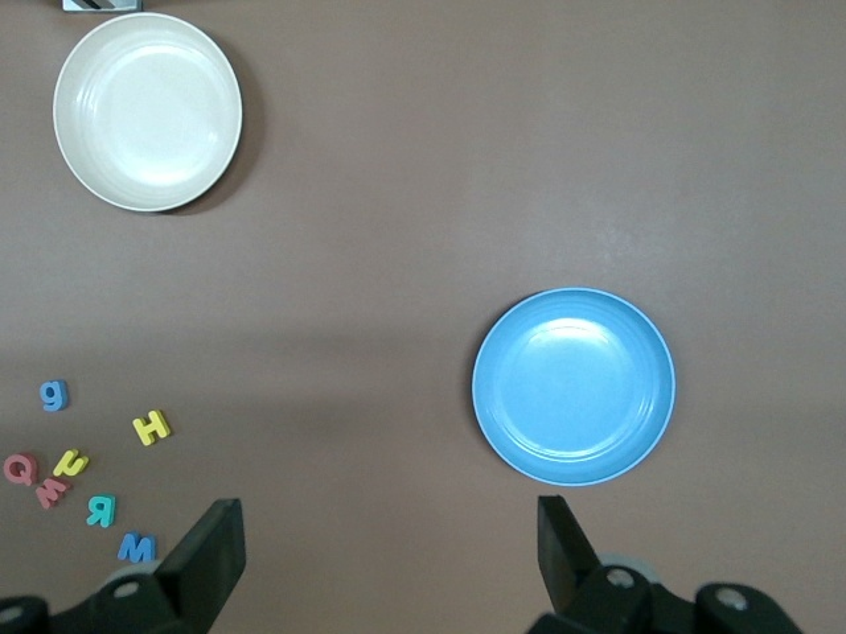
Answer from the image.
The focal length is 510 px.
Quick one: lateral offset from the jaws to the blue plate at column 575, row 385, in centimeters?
16.6 right
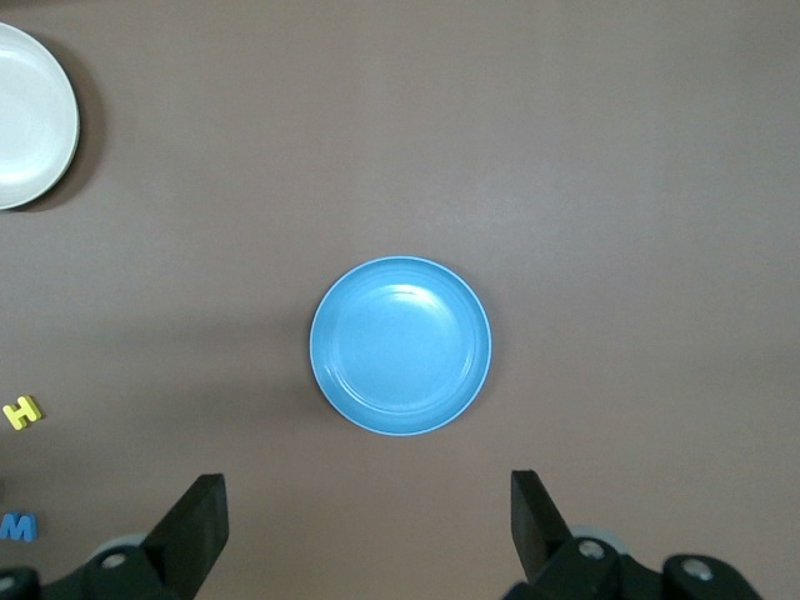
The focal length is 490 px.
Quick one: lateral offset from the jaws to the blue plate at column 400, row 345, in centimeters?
1.2 right
